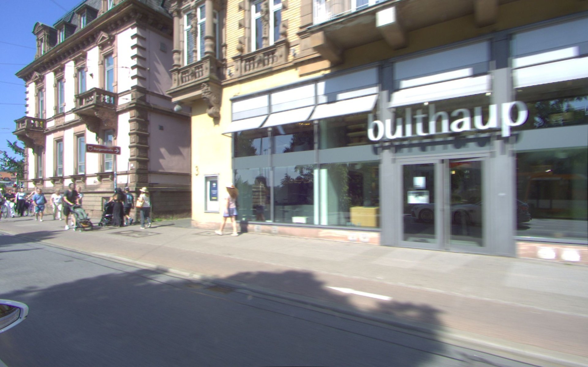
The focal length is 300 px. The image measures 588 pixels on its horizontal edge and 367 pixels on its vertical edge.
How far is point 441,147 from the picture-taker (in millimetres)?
7209

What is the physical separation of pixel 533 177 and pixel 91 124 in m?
22.0

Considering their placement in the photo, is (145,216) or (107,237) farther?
(145,216)

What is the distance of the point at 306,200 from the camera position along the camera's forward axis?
51.6 ft

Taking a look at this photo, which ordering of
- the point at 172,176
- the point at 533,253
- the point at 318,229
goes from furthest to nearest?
the point at 172,176
the point at 318,229
the point at 533,253

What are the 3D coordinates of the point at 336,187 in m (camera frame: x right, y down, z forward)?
(1.33, -0.07, 9.60)

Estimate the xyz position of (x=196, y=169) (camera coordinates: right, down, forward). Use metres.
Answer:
(-3.99, -0.76, 12.27)

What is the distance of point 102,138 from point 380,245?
638 inches

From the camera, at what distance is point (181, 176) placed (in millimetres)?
16969

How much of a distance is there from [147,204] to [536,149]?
41.1 feet

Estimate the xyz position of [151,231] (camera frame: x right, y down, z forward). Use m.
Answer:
(-5.22, 1.51, 10.99)

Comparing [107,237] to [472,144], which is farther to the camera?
[107,237]

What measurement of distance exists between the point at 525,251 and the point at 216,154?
9.83 m

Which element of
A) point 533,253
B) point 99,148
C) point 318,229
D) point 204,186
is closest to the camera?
point 533,253

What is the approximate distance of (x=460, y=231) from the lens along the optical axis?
35.0 ft

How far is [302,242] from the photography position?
8.49 meters

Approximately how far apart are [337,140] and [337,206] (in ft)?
6.79

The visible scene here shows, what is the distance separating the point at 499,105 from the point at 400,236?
3.61 metres

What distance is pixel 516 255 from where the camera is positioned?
6.41m

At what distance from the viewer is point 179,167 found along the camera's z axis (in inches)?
663

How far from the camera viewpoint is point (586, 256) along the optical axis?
19.1 ft

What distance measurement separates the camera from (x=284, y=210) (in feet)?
40.8
